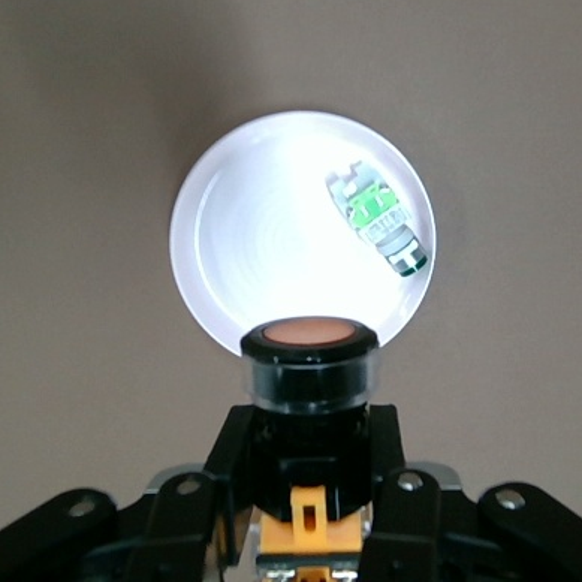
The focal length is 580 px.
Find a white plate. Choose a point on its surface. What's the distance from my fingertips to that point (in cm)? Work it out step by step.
Where the fingertips would meet: at (312, 436), depth ≈ 16.4 cm
White plate: at (265, 249), depth ≈ 41.7 cm
Ahead = object depth − fingertip depth = 41.7 − 16.4 = 25.3 cm
Right of the fingertips ≈ -5.0 cm
Down from the fingertips ≈ -4.3 cm
Distance = √(ahead² + right² + down²) = √(25.3² + (-5.0)² + (-4.3)²) = 26.1 cm
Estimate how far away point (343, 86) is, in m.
0.404
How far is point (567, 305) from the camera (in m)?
0.448
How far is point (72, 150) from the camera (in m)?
0.394
